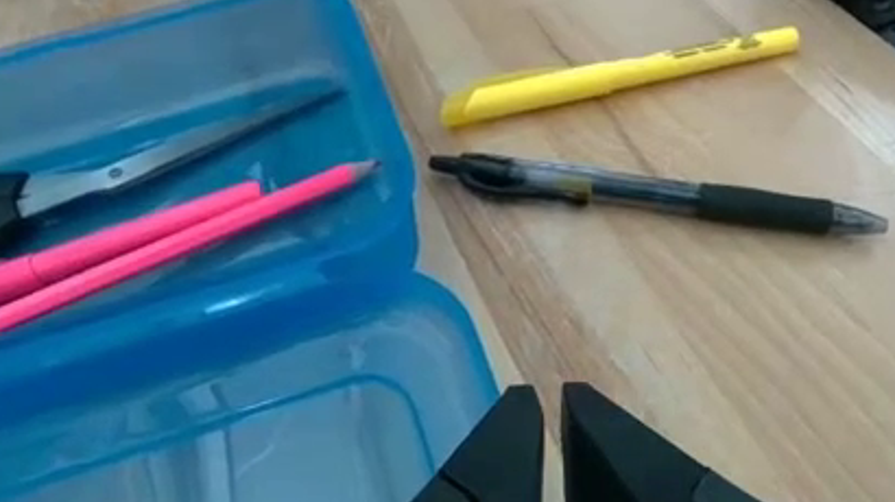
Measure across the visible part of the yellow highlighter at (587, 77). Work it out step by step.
Actual size ≈ 13.7 cm
Endpoints: (440, 109), (798, 33)
Size in pixels = √((798 − 440)² + (109 − 33)²) = 366 px
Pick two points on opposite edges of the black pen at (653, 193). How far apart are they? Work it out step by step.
Actual size ≈ 14.4 cm
Endpoints: (432, 168), (887, 221)
Size in pixels = √((887 − 432)² + (221 − 168)²) = 458 px
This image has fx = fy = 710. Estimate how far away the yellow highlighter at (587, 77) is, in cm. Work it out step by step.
Depth = focal length × actual size / size in pixels = 710 × 13.7 / 366 = 26.6 cm
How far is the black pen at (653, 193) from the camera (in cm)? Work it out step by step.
Depth = focal length × actual size / size in pixels = 710 × 14.4 / 458 = 22.3 cm
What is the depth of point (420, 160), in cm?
25.3
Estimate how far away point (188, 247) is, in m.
0.23
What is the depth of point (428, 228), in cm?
23.3
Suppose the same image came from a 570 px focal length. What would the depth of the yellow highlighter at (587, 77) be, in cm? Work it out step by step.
Depth = focal length × actual size / size in pixels = 570 × 13.7 / 366 = 21.3 cm
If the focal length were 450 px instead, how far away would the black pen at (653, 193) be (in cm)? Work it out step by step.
Depth = focal length × actual size / size in pixels = 450 × 14.4 / 458 = 14.1 cm
